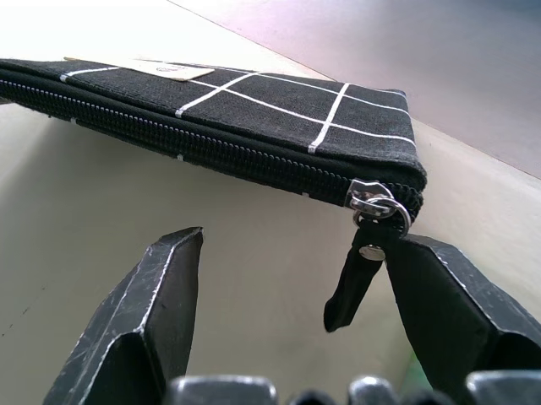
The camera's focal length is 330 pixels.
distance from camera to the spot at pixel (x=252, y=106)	12.1 cm
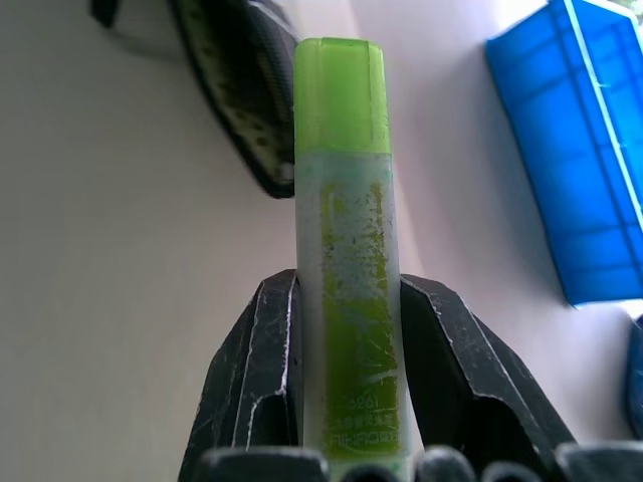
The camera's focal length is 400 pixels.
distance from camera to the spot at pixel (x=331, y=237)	8.8 cm
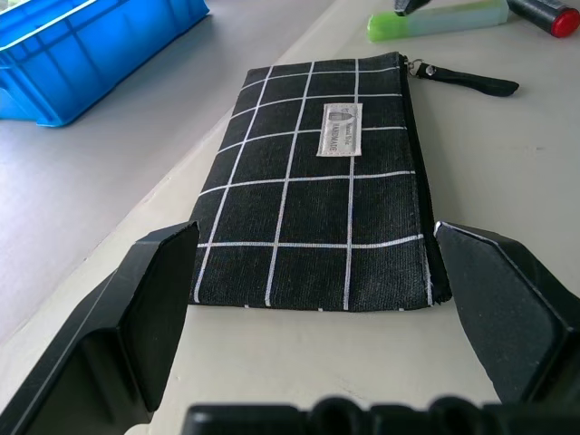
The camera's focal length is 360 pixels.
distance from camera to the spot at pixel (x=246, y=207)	20.2 cm
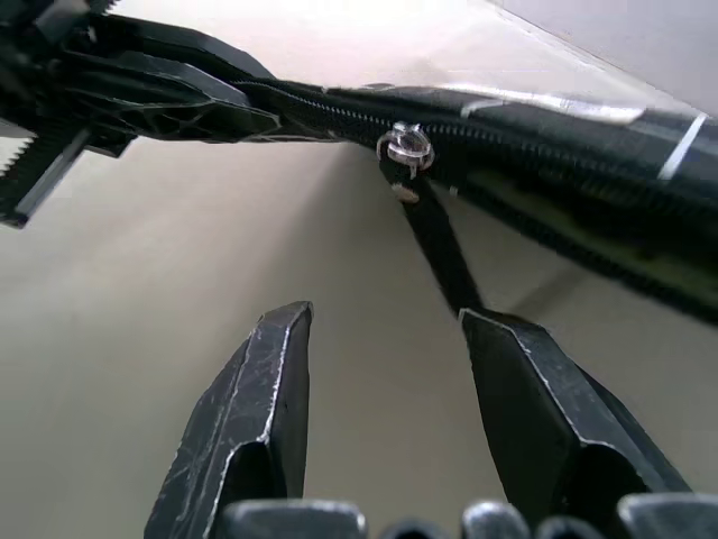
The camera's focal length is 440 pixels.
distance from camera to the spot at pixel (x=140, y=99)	12.4 cm
